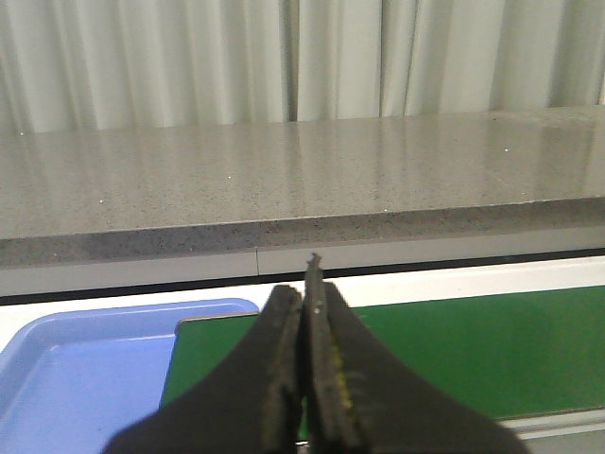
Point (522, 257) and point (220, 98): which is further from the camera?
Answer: Point (220, 98).
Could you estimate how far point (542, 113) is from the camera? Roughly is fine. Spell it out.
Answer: One thousand one hundred thirty-six millimetres.
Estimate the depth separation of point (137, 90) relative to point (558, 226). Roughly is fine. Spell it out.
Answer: Five hundred one millimetres.
